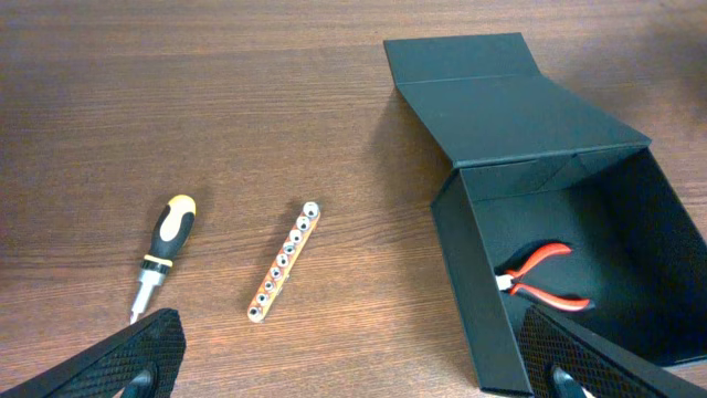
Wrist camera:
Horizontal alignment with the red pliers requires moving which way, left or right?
right
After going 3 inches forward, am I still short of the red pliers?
yes
